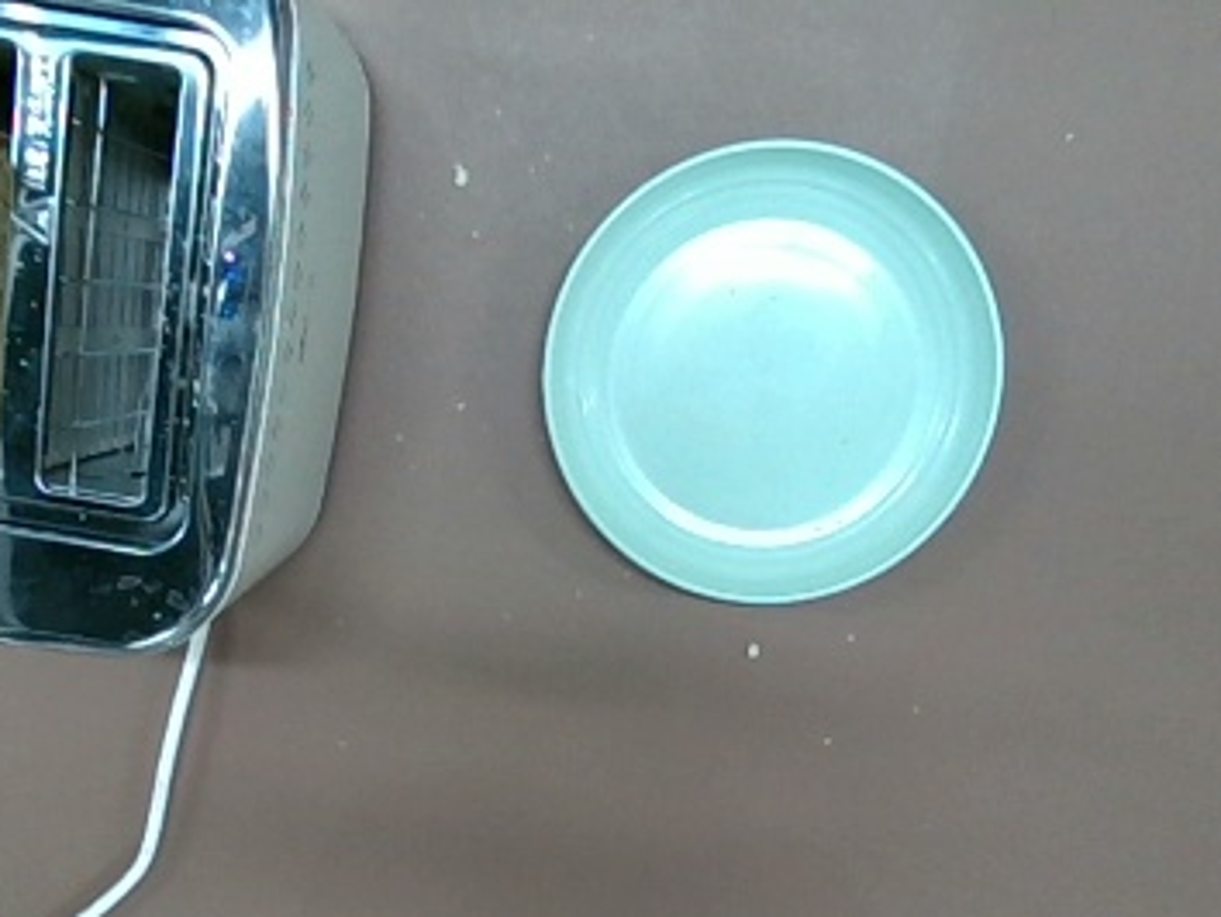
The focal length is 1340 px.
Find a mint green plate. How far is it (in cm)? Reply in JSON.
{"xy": [770, 339], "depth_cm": 59.3}
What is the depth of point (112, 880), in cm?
67.5
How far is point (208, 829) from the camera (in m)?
0.667
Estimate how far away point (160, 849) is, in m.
0.671
